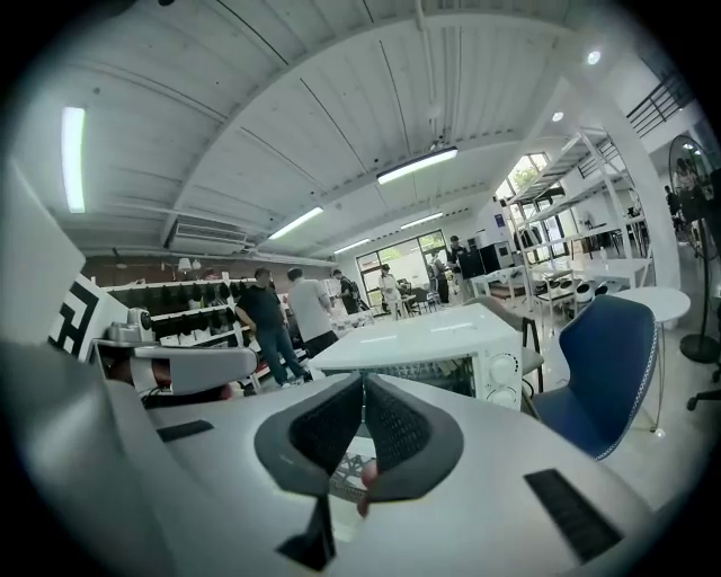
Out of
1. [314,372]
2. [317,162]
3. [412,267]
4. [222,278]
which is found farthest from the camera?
[412,267]

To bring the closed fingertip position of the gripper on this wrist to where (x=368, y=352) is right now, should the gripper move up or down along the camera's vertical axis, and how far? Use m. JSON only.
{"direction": "down", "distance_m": 0.077}

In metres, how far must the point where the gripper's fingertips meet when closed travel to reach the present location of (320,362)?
0.286

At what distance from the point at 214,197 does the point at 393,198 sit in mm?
3411

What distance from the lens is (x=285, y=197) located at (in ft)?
8.184

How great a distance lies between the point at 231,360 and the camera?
0.377ft

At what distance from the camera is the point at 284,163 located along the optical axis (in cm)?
181.3

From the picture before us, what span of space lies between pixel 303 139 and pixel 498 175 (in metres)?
4.254

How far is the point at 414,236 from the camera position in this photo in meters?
4.749

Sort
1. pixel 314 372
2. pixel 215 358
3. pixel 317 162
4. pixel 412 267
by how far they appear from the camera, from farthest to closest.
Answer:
pixel 412 267, pixel 317 162, pixel 314 372, pixel 215 358

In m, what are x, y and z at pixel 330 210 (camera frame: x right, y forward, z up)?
(-0.690, 3.386, 1.666)

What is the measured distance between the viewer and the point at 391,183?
9.598 ft

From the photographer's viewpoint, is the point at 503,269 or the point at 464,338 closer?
the point at 464,338

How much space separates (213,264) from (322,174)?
8.902 ft

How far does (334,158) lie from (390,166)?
0.961 metres

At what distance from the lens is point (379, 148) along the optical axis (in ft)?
6.496

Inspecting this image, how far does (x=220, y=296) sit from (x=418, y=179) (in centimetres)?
415.6

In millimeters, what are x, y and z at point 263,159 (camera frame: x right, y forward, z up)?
(-1232, 1613, 1591)

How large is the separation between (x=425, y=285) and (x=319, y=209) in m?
3.549

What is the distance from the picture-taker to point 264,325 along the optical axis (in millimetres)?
2139

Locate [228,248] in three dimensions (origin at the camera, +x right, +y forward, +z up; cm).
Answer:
(-265.5, 278.2, 78.8)

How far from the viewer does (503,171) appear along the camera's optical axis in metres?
2.742

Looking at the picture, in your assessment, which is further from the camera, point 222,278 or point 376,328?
point 222,278

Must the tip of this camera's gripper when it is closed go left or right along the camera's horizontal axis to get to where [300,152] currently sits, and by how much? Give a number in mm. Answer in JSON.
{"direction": "left", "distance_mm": 781}

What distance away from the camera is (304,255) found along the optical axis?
15.985 ft

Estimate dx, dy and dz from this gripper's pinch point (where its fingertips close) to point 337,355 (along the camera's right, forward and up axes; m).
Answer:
(-0.050, 0.252, -0.095)

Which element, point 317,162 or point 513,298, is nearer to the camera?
point 317,162
